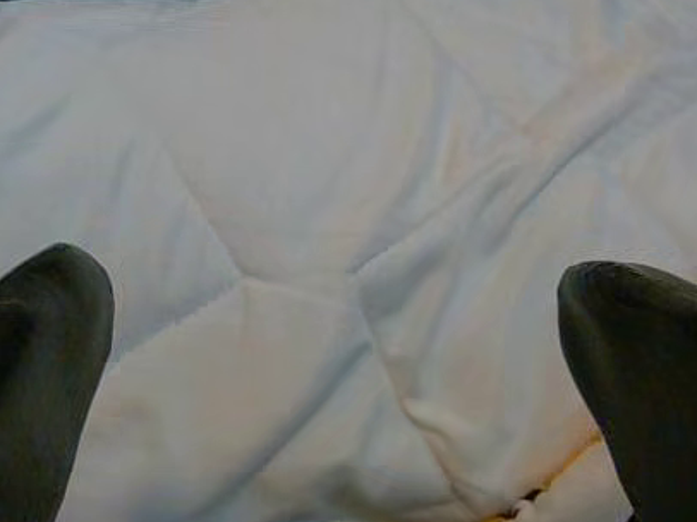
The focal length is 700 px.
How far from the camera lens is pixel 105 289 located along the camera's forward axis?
0.102 metres

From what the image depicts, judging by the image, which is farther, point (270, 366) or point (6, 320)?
point (270, 366)

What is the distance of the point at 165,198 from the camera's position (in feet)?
0.685

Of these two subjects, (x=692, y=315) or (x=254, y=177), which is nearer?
(x=692, y=315)

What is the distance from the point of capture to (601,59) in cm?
27.7

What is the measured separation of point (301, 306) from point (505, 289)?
0.066 metres

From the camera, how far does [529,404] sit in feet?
0.744

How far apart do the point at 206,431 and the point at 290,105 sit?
0.107m

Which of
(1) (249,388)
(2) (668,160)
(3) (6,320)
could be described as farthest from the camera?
(2) (668,160)

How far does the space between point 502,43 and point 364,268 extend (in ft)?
0.365

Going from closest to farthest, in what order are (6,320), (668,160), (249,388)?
(6,320)
(249,388)
(668,160)

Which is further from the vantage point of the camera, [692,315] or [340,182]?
[340,182]

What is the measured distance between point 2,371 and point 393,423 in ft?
0.548

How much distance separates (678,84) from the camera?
0.280m

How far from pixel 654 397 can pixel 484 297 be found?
5.62 inches

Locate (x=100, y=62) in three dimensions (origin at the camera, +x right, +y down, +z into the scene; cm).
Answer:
(-8.1, -6.4, 21.8)

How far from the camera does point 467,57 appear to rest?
260 millimetres

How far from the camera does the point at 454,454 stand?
226mm

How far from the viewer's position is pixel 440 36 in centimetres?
26.2

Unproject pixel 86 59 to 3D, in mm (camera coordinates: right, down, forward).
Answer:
(-85, -65, 217)

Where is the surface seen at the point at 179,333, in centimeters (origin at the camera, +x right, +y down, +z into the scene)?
(-5.0, 2.2, 20.5)

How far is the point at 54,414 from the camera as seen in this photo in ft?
0.251

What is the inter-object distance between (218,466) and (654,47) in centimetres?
23.2
